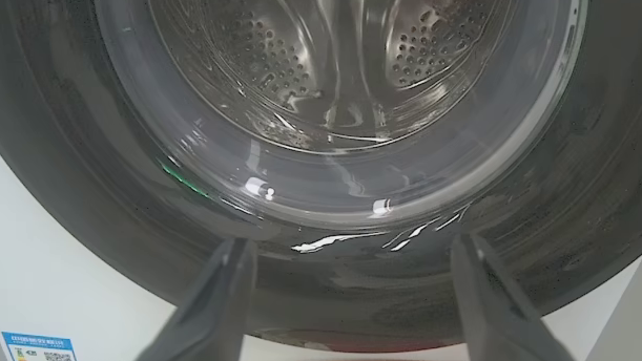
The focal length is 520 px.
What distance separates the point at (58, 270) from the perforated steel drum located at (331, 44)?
310 mm
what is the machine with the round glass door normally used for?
washing clothes
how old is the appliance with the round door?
the photo doesn't show how old it is.
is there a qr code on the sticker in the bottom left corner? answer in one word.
yes
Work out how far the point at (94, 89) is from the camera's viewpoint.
357 mm
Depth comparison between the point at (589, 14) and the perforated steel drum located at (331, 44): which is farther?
The perforated steel drum located at (331, 44)
